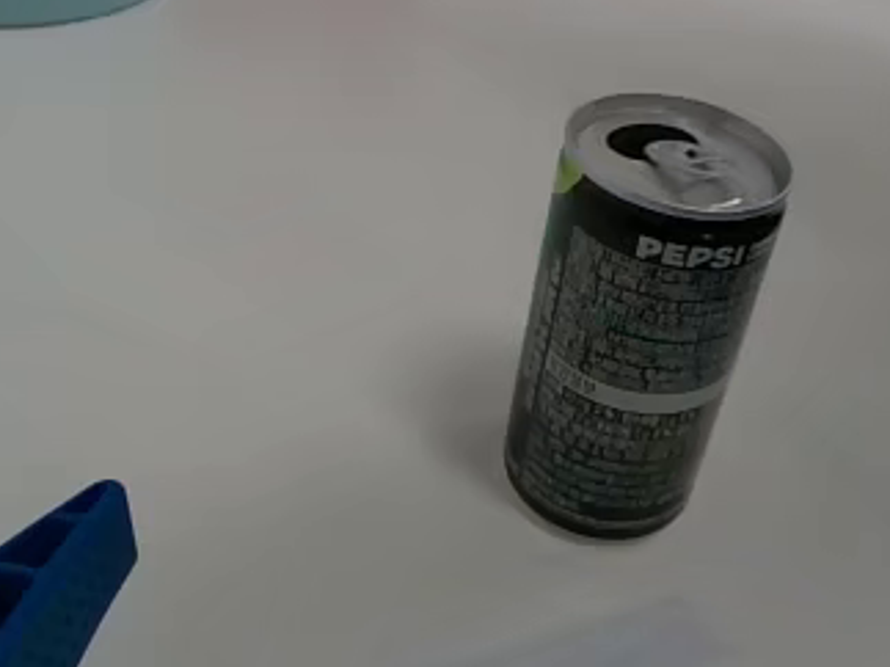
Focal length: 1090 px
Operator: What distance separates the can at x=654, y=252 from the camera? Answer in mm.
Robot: 230 mm
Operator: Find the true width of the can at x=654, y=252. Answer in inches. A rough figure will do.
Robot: 2 in
